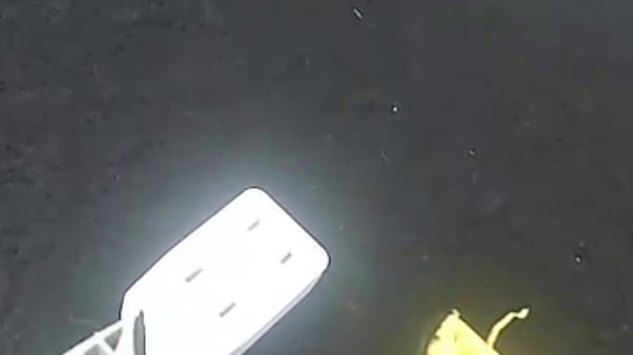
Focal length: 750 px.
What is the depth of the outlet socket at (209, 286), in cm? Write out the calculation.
True size ~ 3.1 cm
Edge pixels: (173, 246), (257, 339)
Size in the image = sqrt((257 - 173)**2 + (339 - 246)**2) = 125 px
Depth = focal length * true size / size in the image = 750 * 3.1 / 125 = 18.6 cm
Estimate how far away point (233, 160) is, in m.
0.228
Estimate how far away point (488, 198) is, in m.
0.237
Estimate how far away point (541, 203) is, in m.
0.240
